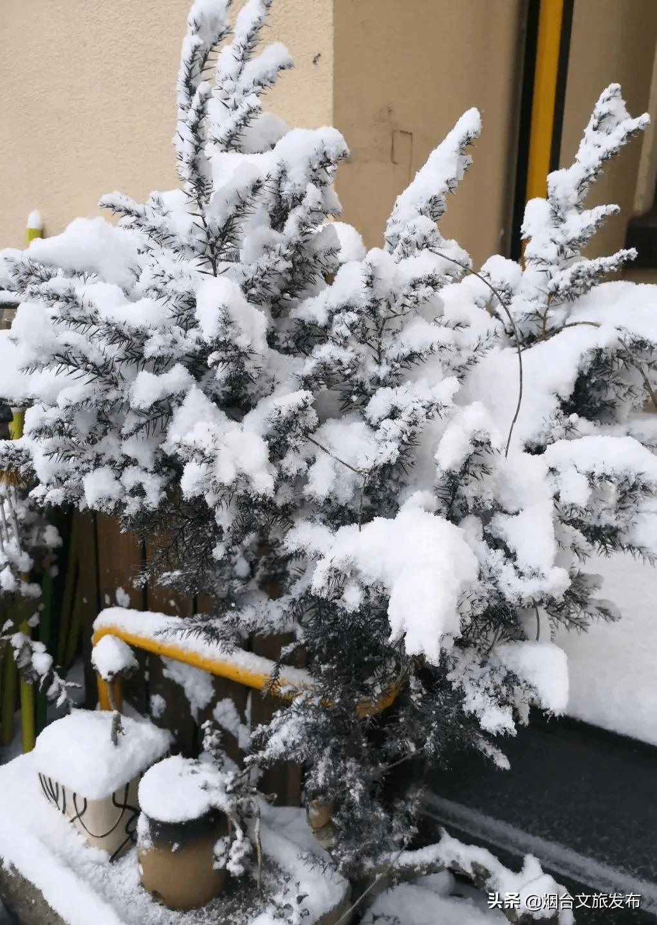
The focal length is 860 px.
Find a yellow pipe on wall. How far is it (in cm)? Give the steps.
Pixel: (219, 670)
Opposite edges: (92, 642), (394, 697)
Size in pixels = √((394 - 92)² + (697 - 642)²) = 307 px
Physical size ≈ 64.3 cm
Depth = focal length · physical size / size in pixels = 860 · 64.3 / 307 = 180.1 cm
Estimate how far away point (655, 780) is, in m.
1.725
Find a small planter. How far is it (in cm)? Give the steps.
Pixel: (97, 773)
Opposite edges: (88, 712), (110, 859)
Size in pixels = √((110 - 88)² + (859 - 712)²) = 149 px
Physical size ≈ 31.8 cm
Depth = focal length · physical size / size in pixels = 860 · 31.8 / 149 = 183.5 cm
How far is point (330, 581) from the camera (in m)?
1.239
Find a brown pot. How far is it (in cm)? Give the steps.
Pixel: (181, 859)
Opposite edges: (177, 908), (184, 821)
Size in pixels = √((184 - 177)² + (908 - 821)²) = 87 px
Physical size ≈ 17.4 cm
Depth = focal length · physical size / size in pixels = 860 · 17.4 / 87 = 172.0 cm
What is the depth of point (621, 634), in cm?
197.1
